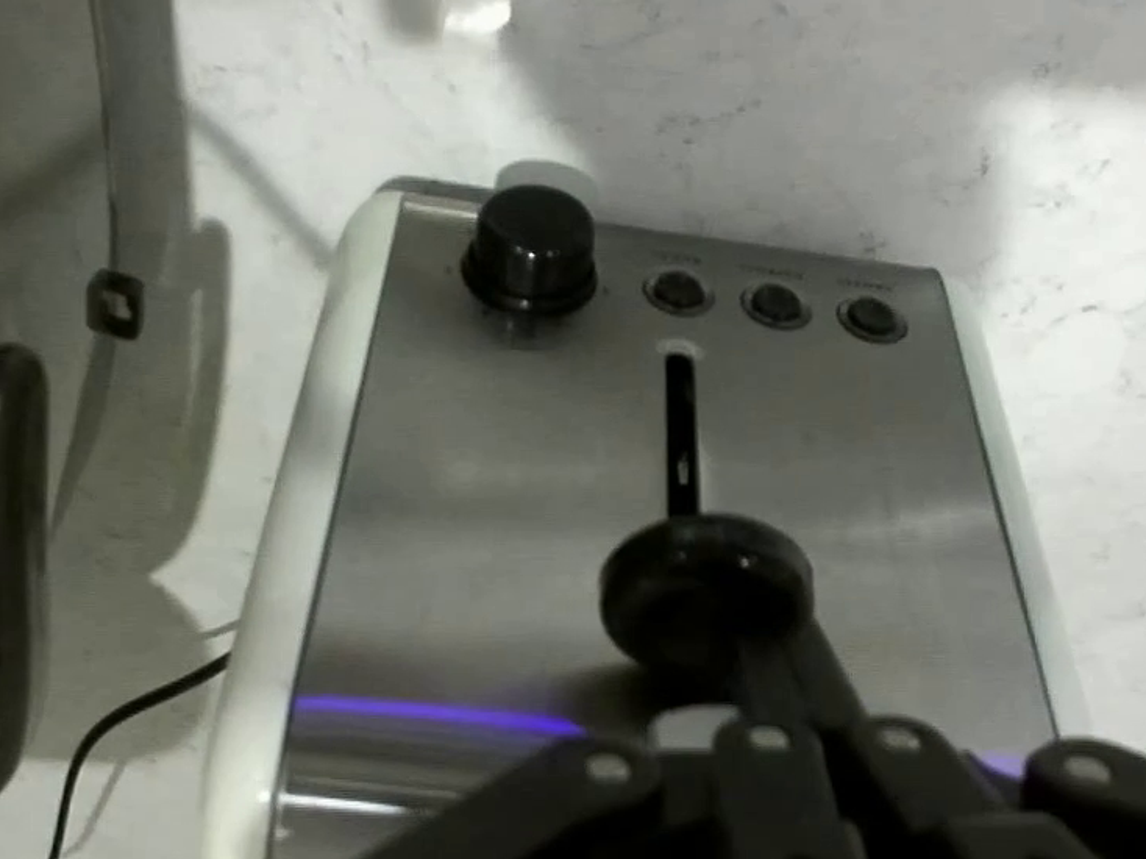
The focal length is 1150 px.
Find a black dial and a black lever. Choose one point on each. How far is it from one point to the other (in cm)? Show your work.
Black dial: at (531, 252), depth ≈ 23.6 cm
Black lever: at (700, 586), depth ≈ 16.6 cm
Offset in the image plane ≈ 7.2 cm
Depth offset = 23.6 - 16.6 = 7.0 cm
Straight-line distance = √(offset in the image plane² + depth offset²) = √(7.2² + 7.0²) = 10.0 cm
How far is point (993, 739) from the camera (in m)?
0.197
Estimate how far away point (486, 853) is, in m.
0.105
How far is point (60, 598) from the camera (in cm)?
44.4
